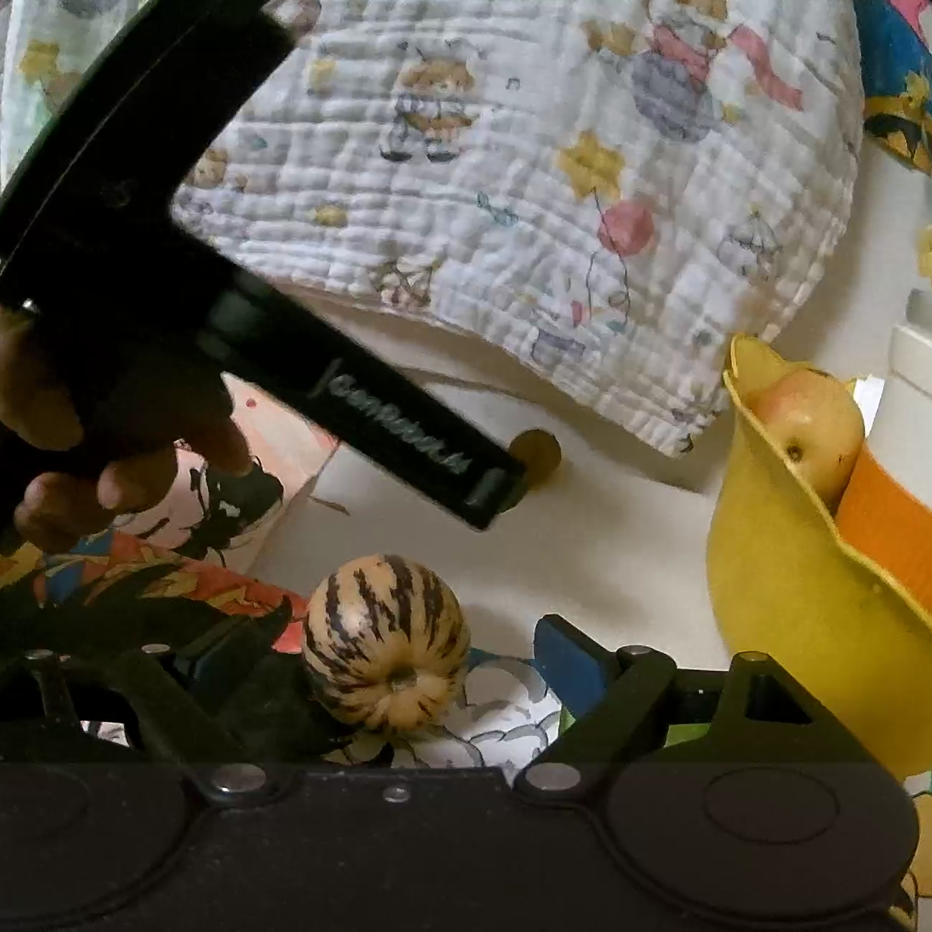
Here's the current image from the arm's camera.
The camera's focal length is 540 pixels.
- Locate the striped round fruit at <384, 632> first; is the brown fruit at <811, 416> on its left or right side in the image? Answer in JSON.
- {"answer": "right"}
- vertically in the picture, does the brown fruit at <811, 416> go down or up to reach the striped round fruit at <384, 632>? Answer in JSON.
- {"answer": "down"}
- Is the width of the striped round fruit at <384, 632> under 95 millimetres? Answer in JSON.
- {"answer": true}
